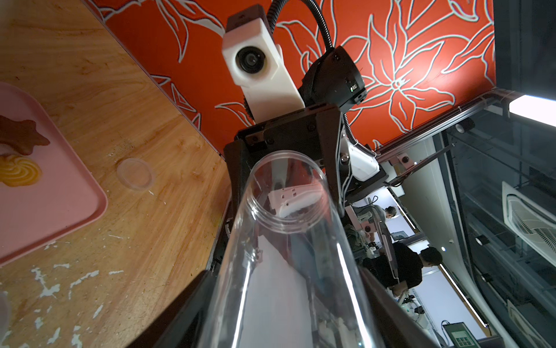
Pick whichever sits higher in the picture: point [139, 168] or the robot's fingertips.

Point [139, 168]

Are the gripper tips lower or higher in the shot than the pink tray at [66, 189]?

Lower

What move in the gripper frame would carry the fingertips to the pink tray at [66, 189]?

Left by 12.5 inches, down by 2.7 inches and forward by 7.1 inches

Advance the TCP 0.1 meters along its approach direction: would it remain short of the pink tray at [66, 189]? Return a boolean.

True

